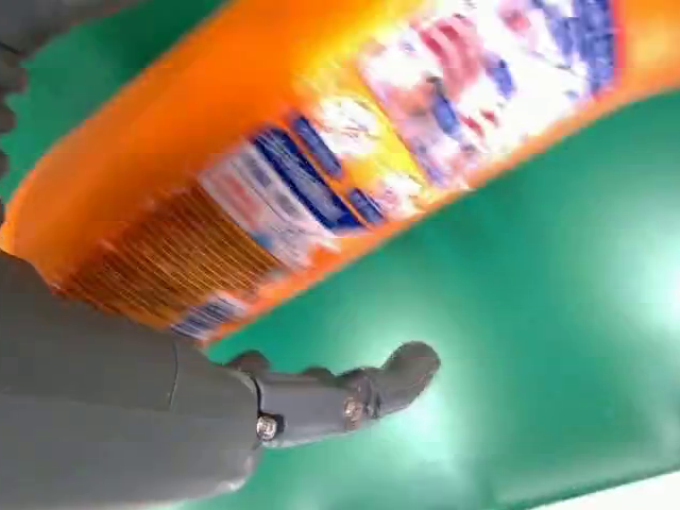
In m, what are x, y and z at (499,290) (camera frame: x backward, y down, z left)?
(-0.258, 0.020, -0.088)

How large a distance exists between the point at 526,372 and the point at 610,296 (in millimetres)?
83

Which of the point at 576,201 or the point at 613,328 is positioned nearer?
the point at 576,201

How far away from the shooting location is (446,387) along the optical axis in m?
0.326

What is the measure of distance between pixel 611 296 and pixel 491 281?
0.090 metres

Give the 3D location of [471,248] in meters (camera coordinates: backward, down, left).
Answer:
(-0.229, -0.003, -0.064)

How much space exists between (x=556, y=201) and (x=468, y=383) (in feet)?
0.522

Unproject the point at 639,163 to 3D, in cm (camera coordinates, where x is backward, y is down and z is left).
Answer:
(-21.1, -4.1, -13.3)

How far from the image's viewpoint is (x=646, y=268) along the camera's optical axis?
270mm

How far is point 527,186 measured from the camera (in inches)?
8.20

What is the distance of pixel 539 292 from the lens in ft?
0.877

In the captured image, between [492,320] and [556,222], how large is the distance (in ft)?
0.247

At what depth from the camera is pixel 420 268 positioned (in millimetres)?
232

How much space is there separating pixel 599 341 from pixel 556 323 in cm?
5.3

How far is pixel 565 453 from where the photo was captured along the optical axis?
481 millimetres

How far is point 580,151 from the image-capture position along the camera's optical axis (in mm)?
200

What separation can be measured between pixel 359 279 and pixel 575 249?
0.115m

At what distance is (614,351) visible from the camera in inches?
13.26

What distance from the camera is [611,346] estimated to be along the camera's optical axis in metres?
0.330
